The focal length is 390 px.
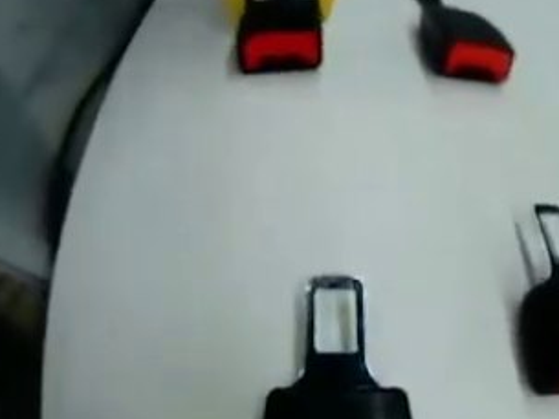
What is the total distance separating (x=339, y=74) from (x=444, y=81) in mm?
67

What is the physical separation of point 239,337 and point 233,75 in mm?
164

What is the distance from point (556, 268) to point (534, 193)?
0.189 feet

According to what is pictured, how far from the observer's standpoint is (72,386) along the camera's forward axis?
0.457ft

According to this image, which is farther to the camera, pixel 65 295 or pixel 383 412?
pixel 65 295

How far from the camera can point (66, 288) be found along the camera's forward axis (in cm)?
16.5

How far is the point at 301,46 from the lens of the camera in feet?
0.714

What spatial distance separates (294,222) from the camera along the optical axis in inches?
6.86

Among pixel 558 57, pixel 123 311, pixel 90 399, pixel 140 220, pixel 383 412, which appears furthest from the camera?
pixel 558 57

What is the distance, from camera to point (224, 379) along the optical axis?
0.454 ft

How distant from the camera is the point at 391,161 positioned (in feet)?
0.625

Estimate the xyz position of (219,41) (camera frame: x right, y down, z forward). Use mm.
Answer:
(-46, -125, 264)

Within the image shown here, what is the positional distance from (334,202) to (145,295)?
95 mm

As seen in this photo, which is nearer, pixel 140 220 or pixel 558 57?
pixel 140 220

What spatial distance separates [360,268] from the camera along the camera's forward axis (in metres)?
0.160

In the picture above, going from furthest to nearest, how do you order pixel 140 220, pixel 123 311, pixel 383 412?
pixel 140 220 → pixel 123 311 → pixel 383 412

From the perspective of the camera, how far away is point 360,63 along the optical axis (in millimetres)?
239

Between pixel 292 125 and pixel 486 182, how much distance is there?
4.21 inches

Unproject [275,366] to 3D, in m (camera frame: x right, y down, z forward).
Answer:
(-0.002, 0.060, 0.140)

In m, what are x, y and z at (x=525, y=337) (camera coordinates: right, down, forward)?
(0.104, 0.050, 0.134)

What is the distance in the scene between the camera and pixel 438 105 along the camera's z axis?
0.704 feet

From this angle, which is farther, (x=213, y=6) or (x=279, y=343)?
(x=213, y=6)

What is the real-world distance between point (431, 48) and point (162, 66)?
18.0cm
